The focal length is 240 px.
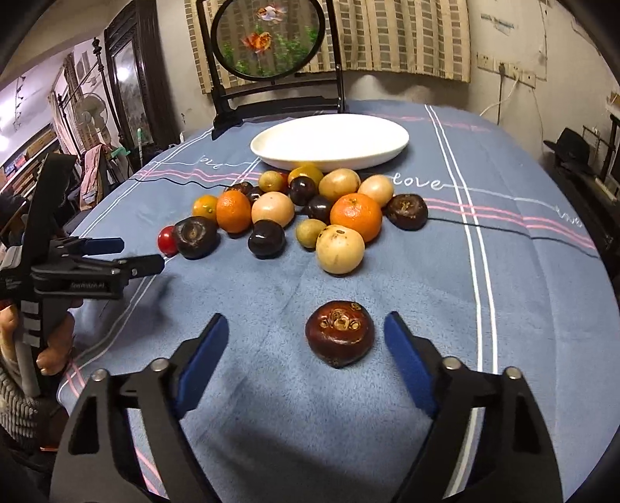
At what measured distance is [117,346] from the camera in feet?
0.520

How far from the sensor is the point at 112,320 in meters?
0.180

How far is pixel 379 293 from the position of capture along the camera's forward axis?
0.551ft

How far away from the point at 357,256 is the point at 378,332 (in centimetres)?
5.7

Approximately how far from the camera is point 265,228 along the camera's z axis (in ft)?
0.690

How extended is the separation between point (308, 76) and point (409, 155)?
0.919m

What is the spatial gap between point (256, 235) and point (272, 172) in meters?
0.086

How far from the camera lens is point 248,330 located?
0.521ft

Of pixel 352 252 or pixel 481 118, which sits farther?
pixel 481 118

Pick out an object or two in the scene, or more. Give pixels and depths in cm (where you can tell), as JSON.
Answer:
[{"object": "round goldfish screen", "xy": [267, 39]}, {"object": "blue tablecloth", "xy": [503, 290], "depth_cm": 14.4}]

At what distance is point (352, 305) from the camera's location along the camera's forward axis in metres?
0.147

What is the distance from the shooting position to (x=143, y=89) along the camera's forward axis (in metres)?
1.026

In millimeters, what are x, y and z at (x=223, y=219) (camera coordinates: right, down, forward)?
(-85, -33, 230)

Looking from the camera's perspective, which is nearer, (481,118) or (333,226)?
(333,226)

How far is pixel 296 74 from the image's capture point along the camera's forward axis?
0.898 meters

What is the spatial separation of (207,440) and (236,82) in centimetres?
144.6

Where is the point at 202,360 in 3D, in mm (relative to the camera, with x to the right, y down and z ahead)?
(-41, 42, 80)
